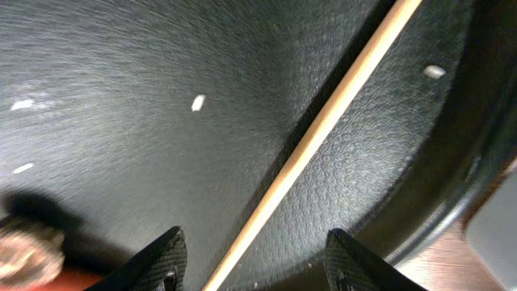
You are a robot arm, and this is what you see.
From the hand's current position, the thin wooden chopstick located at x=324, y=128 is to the right.
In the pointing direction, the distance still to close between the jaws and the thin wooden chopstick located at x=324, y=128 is 30 millimetres.
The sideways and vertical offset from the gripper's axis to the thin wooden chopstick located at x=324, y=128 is 28 millimetres right and 32 millimetres up.
